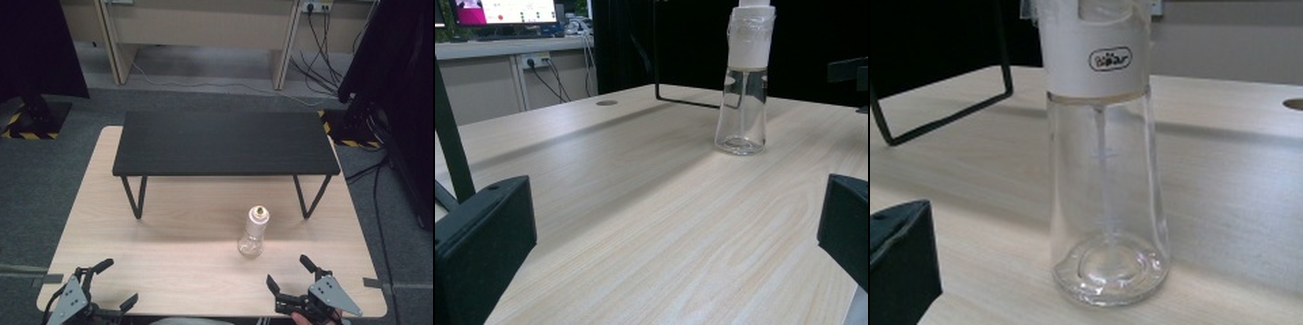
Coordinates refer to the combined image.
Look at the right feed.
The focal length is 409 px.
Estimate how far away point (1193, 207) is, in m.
0.284
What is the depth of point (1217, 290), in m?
0.211
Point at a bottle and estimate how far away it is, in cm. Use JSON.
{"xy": [1107, 194], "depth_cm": 18.2}
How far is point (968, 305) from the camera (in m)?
0.212
